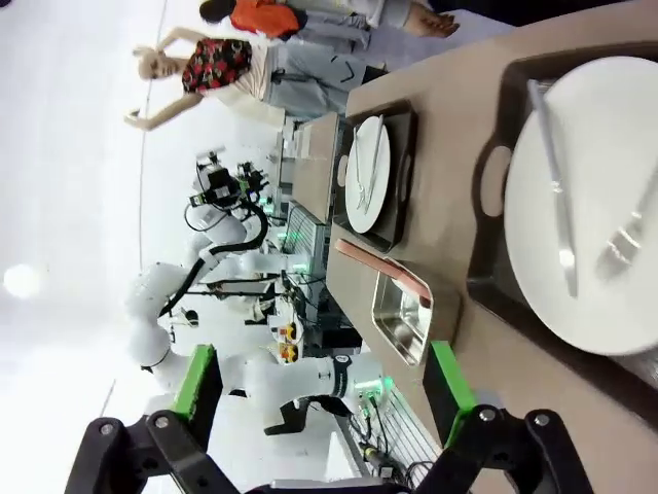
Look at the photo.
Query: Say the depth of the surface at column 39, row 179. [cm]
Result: around 318.9cm
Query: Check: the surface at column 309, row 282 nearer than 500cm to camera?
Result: yep
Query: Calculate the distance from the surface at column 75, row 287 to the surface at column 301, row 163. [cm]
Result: around 313.1cm
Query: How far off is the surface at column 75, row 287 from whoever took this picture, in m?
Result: around 3.597m
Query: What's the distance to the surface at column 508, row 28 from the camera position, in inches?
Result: around 55.8in
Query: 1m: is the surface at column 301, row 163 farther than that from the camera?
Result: yep
